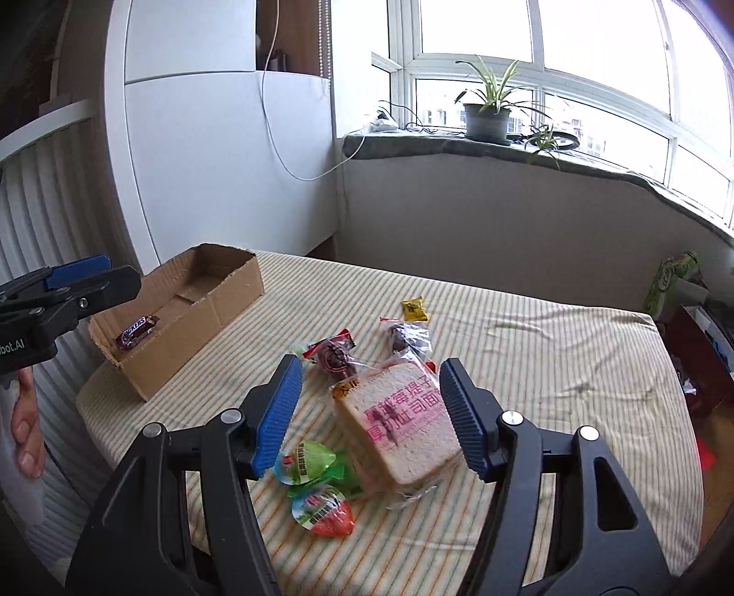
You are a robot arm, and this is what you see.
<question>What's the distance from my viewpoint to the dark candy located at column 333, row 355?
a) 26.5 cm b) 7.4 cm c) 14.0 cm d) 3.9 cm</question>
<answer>a) 26.5 cm</answer>
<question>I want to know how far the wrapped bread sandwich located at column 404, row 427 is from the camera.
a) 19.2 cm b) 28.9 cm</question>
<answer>a) 19.2 cm</answer>
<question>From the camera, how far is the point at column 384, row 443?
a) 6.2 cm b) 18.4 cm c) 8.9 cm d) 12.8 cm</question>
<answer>b) 18.4 cm</answer>
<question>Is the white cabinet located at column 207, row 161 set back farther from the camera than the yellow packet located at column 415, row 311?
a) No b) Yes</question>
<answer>b) Yes</answer>
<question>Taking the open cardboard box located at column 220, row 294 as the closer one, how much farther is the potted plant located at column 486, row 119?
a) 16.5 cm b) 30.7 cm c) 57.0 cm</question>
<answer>b) 30.7 cm</answer>
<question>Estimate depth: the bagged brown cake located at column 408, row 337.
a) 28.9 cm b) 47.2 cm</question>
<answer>a) 28.9 cm</answer>
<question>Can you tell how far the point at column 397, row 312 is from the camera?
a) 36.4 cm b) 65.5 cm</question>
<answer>a) 36.4 cm</answer>
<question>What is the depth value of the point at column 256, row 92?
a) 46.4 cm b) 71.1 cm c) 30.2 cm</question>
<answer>a) 46.4 cm</answer>
